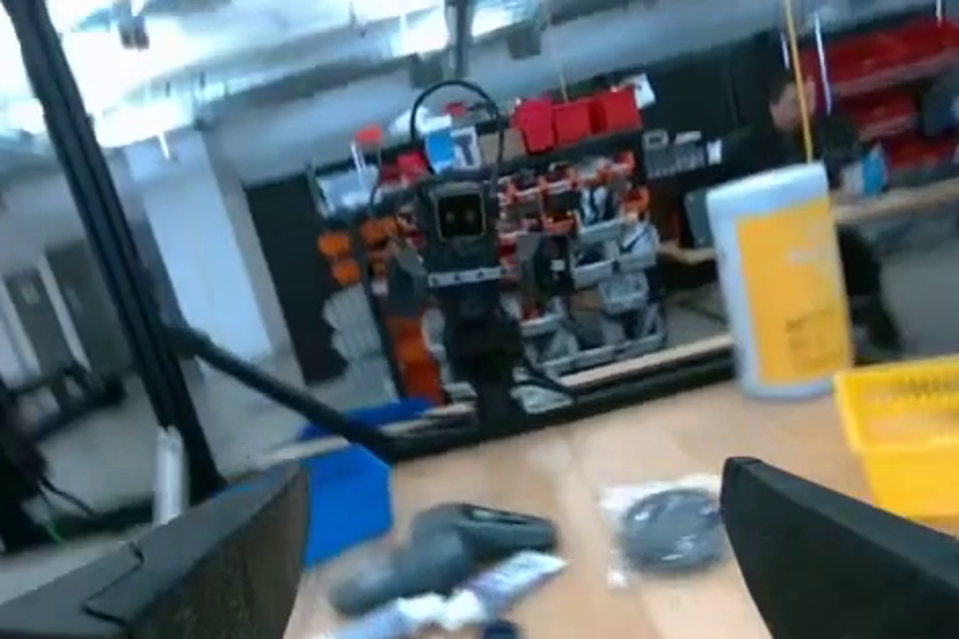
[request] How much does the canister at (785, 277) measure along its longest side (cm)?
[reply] around 21.4cm
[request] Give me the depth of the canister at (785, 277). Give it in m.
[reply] It's 0.618m away.
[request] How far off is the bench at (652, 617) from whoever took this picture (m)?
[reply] It's 0.405m away.
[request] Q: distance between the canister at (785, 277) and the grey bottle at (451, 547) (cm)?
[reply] It's about 40.2cm.
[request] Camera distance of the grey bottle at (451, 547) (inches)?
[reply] 18.8in.
